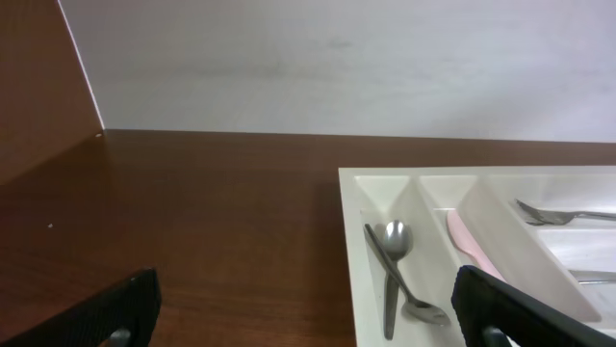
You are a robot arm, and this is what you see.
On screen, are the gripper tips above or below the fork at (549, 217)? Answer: Below.
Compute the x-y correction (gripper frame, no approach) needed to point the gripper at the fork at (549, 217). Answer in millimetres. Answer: Right: 295 mm, down: 143 mm.
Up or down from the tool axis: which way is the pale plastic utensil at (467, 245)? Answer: Down.
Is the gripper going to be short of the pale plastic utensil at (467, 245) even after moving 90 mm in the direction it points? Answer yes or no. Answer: Yes.
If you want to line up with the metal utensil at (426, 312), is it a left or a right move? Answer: Right.
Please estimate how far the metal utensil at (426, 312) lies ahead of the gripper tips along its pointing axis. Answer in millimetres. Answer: 123 mm.
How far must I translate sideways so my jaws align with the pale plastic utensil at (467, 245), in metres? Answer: Right: 0.174 m.
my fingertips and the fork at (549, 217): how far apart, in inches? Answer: 16.2 in.
